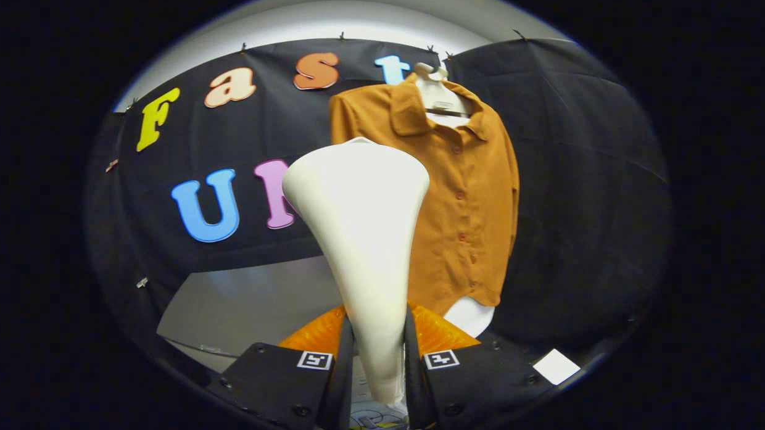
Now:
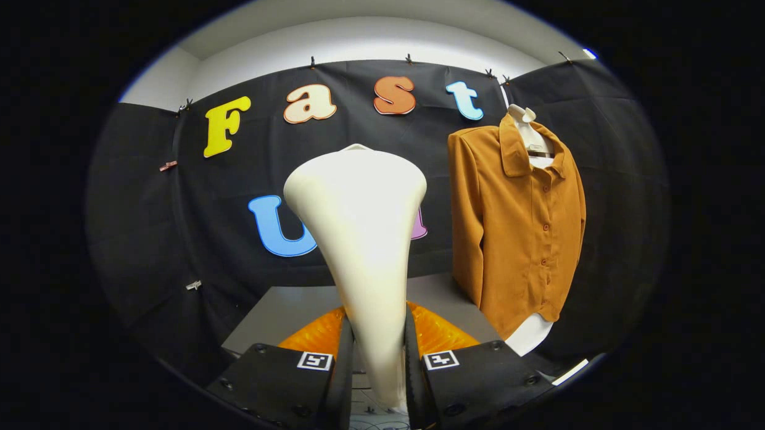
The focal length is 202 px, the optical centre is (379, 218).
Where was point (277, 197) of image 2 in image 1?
[196, 182]
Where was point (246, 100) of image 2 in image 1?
[176, 91]
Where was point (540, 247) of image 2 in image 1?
[453, 219]
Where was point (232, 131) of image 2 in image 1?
[160, 122]
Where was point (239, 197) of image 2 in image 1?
[164, 187]
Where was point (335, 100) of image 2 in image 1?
[256, 81]
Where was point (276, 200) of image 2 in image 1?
[194, 185]
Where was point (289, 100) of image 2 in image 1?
[212, 85]
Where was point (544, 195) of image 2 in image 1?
[454, 158]
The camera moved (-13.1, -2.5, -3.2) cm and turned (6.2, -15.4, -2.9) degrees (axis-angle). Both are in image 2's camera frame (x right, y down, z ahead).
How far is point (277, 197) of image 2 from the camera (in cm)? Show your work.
In image 1: (196, 182)
Lens distortion: too large to triangulate
Depth ≈ 75.5 cm
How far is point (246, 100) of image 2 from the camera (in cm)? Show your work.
In image 1: (176, 91)
Lens distortion: too large to triangulate
Depth ≈ 62.6 cm
